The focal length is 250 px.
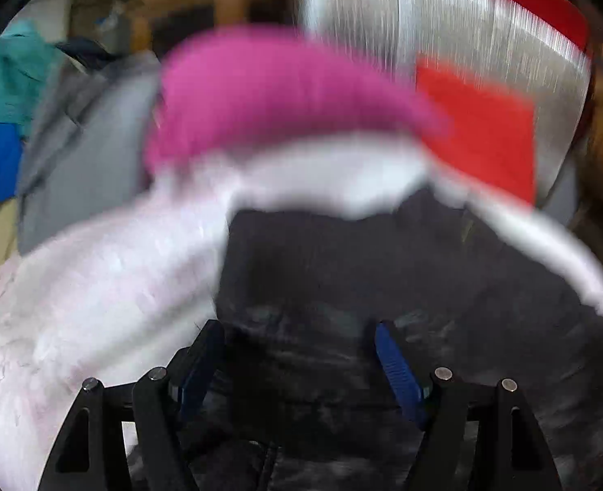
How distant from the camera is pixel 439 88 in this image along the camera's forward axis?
49.8 centimetres

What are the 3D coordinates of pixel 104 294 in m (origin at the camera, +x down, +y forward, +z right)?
(0.044, 0.181, -0.188)

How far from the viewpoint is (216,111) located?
0.685 feet

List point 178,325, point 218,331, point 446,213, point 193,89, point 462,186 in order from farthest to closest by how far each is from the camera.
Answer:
point 462,186 → point 446,213 → point 193,89 → point 178,325 → point 218,331

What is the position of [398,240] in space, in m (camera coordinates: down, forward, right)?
(-0.005, 0.240, 0.098)

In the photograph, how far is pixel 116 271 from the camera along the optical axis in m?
0.21

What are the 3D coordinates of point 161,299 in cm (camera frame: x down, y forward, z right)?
(4.5, 18.5, -11.9)

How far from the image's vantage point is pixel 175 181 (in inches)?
13.86

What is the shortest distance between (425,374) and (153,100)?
1.538 feet

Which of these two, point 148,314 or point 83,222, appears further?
point 83,222

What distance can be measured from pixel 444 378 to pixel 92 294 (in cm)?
27.9

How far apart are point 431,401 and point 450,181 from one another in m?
0.44

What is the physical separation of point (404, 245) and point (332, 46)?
0.68m

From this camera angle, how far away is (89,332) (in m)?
0.15

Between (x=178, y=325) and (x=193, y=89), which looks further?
(x=193, y=89)

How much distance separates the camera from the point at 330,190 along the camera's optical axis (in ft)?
1.06

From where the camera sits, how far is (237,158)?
339mm

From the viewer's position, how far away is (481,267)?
224 millimetres

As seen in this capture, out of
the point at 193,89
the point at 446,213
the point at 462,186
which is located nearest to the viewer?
the point at 193,89

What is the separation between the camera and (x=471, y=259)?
9.15 inches

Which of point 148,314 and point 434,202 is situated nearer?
point 148,314

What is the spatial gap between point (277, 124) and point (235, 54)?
4.48 inches

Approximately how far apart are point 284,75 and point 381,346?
25.5cm
